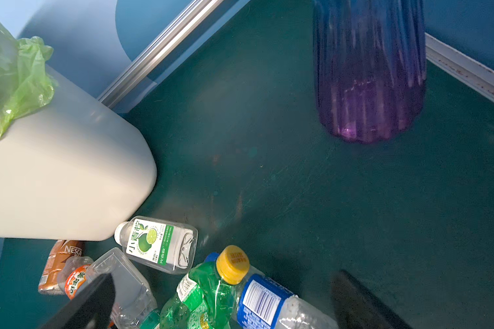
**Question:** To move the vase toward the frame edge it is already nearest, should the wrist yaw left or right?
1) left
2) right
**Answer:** 1

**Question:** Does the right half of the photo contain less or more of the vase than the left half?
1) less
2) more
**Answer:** 2

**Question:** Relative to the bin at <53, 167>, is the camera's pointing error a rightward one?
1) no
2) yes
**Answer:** 2

